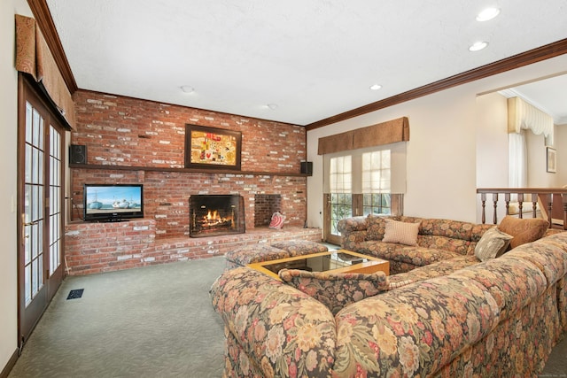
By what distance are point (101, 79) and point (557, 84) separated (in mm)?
6628

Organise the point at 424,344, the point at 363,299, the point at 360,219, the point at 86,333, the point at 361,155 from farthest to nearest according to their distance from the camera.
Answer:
1. the point at 361,155
2. the point at 360,219
3. the point at 86,333
4. the point at 363,299
5. the point at 424,344

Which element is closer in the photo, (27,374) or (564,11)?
(27,374)

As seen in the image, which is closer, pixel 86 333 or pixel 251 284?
pixel 251 284

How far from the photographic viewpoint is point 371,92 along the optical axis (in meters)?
4.30

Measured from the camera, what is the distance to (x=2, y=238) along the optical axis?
172cm

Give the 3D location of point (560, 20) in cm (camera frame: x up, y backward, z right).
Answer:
(149, -246, 245)

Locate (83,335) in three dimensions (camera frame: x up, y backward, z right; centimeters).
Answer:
(-119, -225, -162)

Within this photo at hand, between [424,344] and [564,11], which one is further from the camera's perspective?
[564,11]

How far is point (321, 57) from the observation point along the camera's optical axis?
3.19 metres

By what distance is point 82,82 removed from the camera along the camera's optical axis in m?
4.01

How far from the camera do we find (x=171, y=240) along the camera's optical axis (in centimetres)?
472

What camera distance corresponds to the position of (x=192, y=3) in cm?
229

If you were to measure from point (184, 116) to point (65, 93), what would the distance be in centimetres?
203

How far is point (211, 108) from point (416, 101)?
3.51 metres

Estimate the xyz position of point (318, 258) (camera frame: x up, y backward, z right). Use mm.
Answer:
(-774, -3076, 387)

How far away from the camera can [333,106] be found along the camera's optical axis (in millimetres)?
5051

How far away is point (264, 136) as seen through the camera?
600 centimetres

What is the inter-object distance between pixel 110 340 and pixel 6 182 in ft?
4.47

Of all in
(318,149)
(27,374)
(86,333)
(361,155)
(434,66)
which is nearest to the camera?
(27,374)

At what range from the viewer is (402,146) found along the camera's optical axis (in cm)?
447

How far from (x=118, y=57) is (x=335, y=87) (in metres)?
2.82

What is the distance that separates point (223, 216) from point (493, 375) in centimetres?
487
